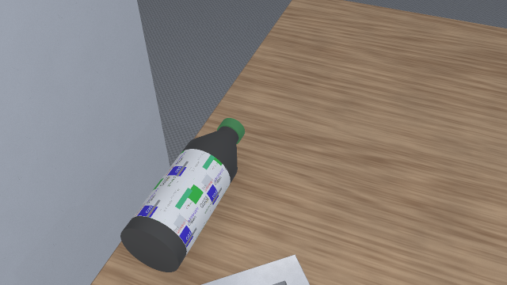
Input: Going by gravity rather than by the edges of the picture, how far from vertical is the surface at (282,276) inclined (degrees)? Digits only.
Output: 89
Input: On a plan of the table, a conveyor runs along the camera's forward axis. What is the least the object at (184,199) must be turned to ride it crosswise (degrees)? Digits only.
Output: 66
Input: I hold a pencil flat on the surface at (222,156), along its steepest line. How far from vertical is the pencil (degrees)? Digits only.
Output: 50
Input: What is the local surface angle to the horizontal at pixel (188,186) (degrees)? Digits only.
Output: 19
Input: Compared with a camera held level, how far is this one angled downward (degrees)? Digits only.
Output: 44
